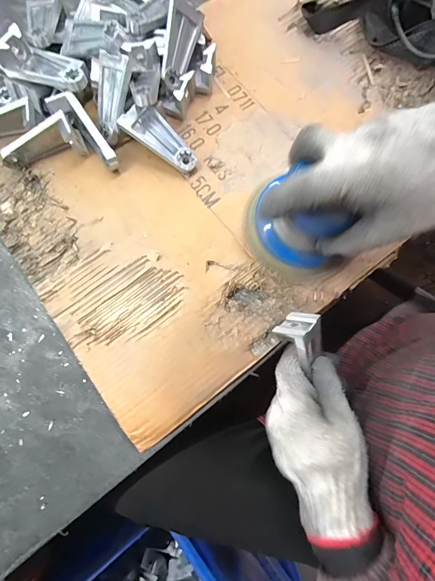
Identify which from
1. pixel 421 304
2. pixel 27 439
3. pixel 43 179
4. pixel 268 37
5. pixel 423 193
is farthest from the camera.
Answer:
pixel 421 304

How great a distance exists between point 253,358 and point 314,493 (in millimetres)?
128

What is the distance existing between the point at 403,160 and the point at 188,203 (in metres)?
0.23

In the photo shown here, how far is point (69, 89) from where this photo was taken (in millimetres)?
354

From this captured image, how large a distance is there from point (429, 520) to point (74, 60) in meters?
0.54

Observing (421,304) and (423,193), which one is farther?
(421,304)

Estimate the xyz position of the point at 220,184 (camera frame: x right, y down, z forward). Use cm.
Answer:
(0.3, -12.7, 37.2)

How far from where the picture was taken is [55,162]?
38.1 centimetres

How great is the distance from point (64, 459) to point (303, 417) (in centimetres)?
23.9

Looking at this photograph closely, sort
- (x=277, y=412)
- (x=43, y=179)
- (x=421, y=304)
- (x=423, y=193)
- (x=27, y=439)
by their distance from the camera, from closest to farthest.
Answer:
1. (x=423, y=193)
2. (x=277, y=412)
3. (x=27, y=439)
4. (x=43, y=179)
5. (x=421, y=304)

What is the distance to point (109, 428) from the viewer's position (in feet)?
1.04

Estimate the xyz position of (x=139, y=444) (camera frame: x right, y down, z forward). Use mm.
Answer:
(-77, 152, 309)

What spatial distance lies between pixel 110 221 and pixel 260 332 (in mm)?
213

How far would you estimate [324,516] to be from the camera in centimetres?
26.7

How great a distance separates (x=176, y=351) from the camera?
1.071 feet

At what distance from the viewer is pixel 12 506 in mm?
302

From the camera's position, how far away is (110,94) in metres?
0.36

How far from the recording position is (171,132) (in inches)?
14.13

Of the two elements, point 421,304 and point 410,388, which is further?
point 421,304

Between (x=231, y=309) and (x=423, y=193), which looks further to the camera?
(x=231, y=309)

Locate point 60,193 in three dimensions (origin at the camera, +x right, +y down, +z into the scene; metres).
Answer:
(-0.188, -0.116, 0.373)

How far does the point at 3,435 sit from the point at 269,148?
0.43 meters

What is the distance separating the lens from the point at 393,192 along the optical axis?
220 millimetres
